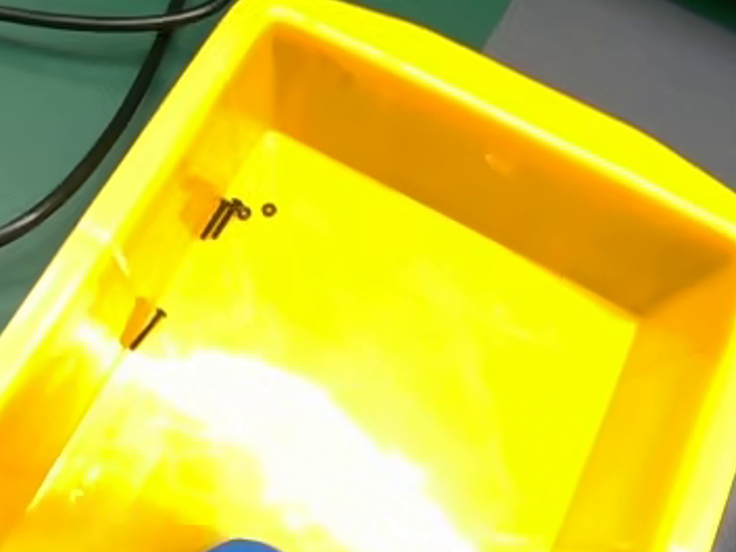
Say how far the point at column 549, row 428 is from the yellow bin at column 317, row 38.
Straight line: 11.9 cm.
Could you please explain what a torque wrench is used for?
A torque wrench is used to tighten bolts or nuts to a specific torque.
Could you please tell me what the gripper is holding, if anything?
Nothing that can be seen
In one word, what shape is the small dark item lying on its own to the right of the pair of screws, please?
Ring
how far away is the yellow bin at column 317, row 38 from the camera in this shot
The camera is 17.7 cm from the yellow bin at column 317, row 38.
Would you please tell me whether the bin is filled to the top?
No, the bin is nearly empty.
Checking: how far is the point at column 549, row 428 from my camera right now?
The point at column 549, row 428 sits about 20.3 cm away.
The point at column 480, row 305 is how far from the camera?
About 21.0 cm.
